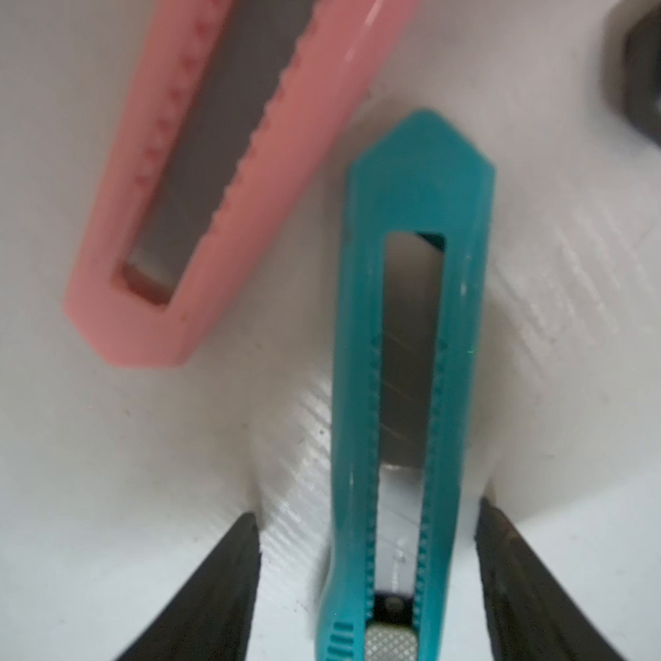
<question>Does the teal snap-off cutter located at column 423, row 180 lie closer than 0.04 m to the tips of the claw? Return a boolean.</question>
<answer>false</answer>
